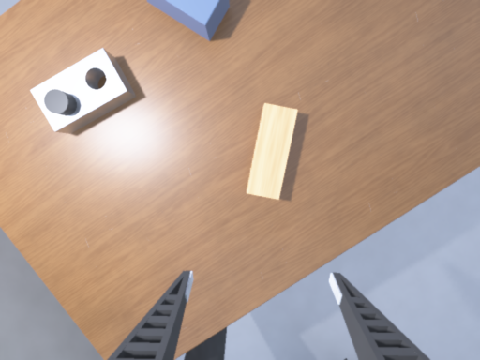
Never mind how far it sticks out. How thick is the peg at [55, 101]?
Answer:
approx. 1.1 inches
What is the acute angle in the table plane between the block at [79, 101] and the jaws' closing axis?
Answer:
approx. 28°
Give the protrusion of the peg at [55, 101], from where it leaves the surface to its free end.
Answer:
approx. 0.6 inches
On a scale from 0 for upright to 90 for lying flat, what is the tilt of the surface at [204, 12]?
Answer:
approx. 89°
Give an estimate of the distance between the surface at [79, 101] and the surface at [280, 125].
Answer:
approx. 9.9 inches
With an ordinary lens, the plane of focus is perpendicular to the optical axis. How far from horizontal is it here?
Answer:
approx. 5°
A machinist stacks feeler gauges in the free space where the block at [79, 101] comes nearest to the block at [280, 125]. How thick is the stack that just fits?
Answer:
approx. 6.7 inches
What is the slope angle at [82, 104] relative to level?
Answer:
approx. 1°
